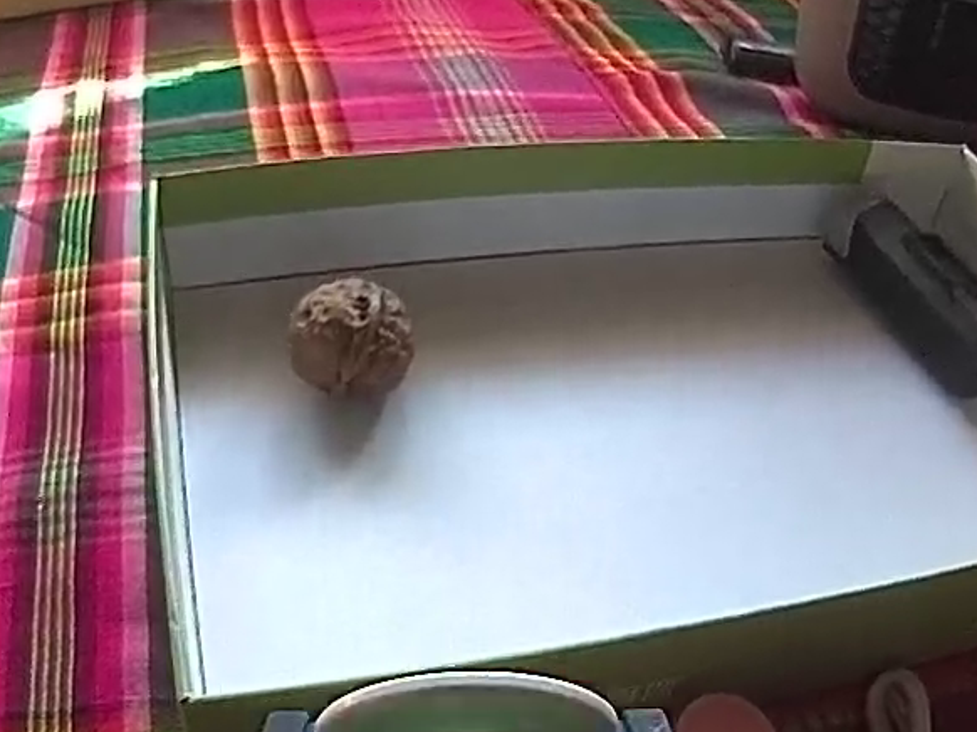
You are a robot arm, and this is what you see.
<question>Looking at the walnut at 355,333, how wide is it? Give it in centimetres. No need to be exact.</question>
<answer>~3 centimetres</answer>
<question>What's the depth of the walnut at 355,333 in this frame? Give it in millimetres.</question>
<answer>~216 millimetres</answer>
